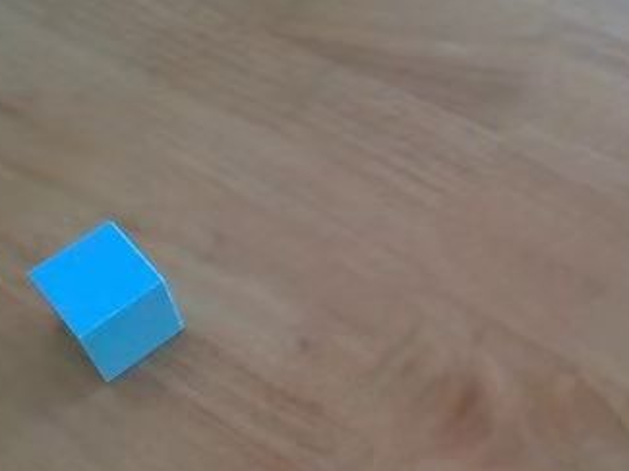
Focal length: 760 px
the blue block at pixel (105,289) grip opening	3.0 centimetres
